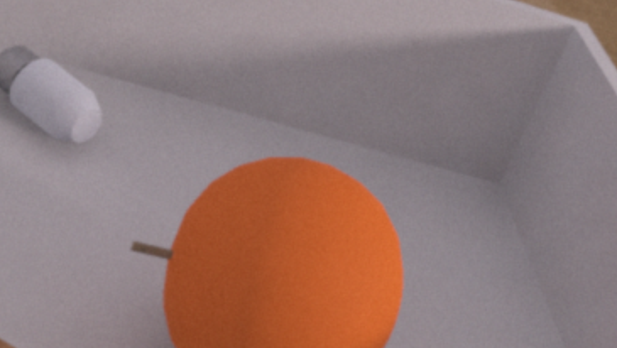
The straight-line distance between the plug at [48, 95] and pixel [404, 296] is 5 inches.
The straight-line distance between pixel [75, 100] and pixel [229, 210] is 5 inches.
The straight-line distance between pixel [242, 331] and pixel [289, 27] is 7 inches.
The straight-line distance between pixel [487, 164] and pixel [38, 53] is 7 inches.
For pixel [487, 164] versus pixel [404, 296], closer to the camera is pixel [404, 296].
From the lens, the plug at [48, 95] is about 17 inches away.
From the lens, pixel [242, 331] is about 13 inches away.
